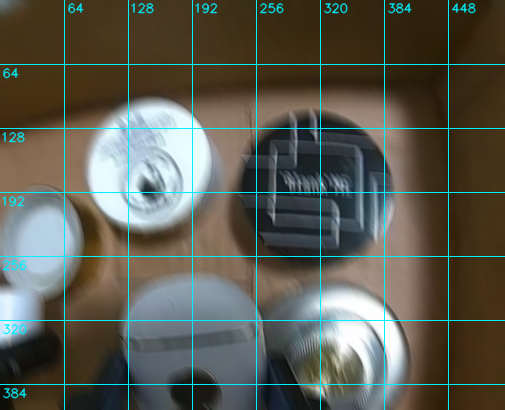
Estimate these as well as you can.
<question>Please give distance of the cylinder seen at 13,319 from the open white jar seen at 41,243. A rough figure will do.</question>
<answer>Around 5 cm.</answer>
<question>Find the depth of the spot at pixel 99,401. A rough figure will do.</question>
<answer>The spot at pixel 99,401 sits about 7 cm away.</answer>
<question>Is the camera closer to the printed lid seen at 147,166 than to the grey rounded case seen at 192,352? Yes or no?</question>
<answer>No.</answer>
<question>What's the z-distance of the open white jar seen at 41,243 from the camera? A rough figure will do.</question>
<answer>Looks like 18 cm.</answer>
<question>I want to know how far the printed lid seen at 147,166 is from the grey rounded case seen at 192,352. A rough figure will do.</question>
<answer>10 cm or so.</answer>
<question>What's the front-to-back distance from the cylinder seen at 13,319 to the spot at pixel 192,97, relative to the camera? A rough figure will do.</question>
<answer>Approximately 7 cm.</answer>
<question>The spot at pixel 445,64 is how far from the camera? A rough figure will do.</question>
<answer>I'd estimate 17 cm.</answer>
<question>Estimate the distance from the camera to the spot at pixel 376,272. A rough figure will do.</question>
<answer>It's 18 cm away.</answer>
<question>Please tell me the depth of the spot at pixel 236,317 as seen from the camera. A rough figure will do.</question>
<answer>Looks like 11 cm.</answer>
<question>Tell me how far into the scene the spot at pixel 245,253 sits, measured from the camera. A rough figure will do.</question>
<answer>The camera is 19 cm from the spot at pixel 245,253.</answer>
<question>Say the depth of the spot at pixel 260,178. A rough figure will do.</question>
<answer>Its depth is about 17 cm.</answer>
